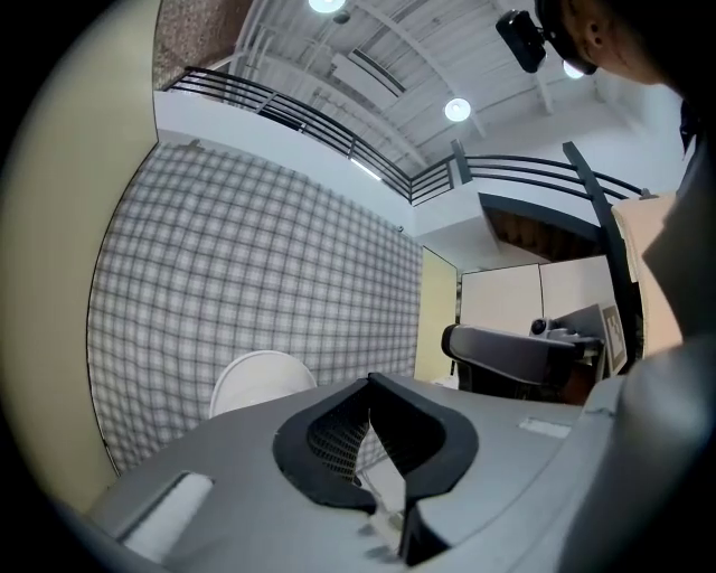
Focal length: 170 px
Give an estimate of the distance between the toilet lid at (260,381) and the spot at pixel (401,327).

0.906 meters

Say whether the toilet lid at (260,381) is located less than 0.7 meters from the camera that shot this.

Yes

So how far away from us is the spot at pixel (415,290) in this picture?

1.246 meters

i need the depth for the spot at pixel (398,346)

1.097 meters

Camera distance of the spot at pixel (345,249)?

0.896 meters

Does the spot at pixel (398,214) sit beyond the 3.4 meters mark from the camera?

No

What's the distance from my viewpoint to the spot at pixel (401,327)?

1.122 meters

